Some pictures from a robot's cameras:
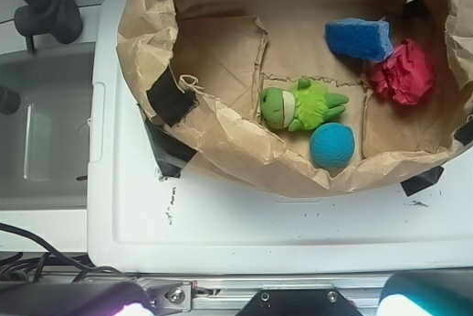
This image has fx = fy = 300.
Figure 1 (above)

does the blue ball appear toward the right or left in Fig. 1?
right

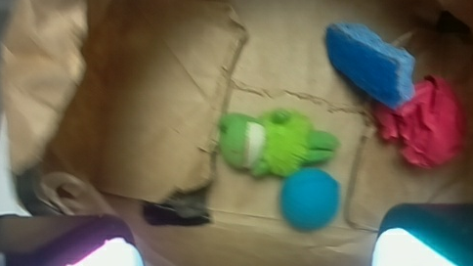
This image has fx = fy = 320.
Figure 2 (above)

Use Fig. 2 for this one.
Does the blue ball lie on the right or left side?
right

